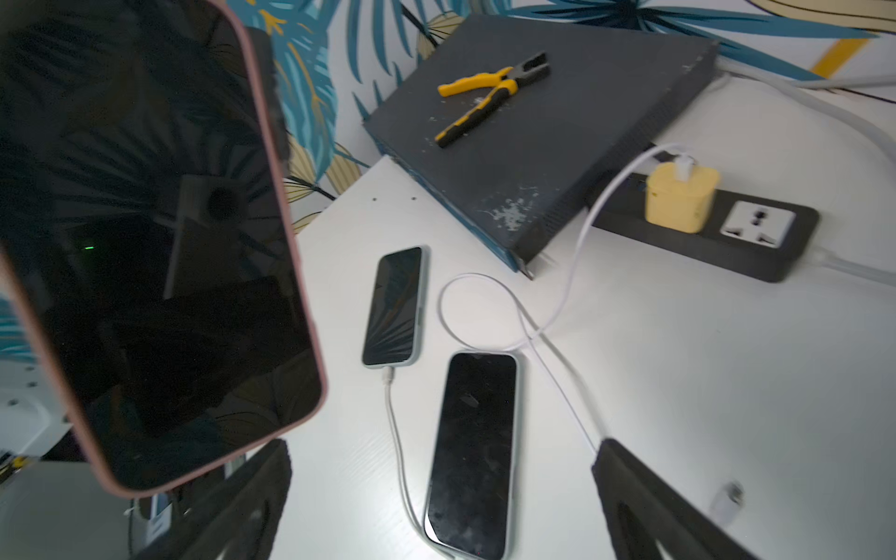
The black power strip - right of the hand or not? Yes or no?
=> Yes.
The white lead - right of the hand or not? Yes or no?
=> No.
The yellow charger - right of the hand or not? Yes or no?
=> Yes.
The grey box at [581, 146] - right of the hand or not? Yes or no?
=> Yes.
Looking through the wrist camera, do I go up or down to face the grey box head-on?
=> Up.
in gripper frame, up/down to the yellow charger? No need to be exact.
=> Up: 3 cm.
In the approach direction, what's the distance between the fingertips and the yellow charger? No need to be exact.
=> 18 cm.
